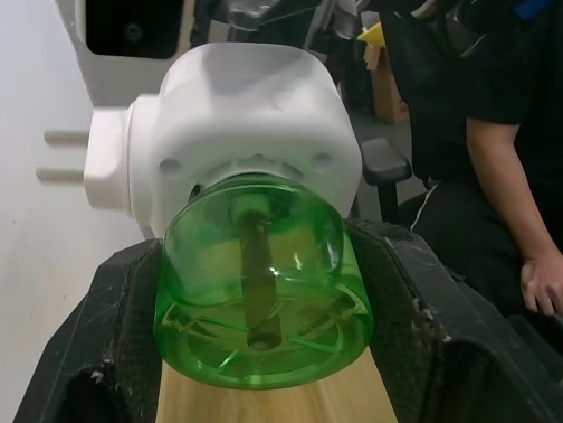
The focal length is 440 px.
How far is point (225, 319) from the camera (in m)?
0.08
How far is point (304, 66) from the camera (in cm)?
11.7
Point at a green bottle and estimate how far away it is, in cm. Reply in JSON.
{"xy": [263, 304], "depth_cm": 8.2}
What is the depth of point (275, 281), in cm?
7.9
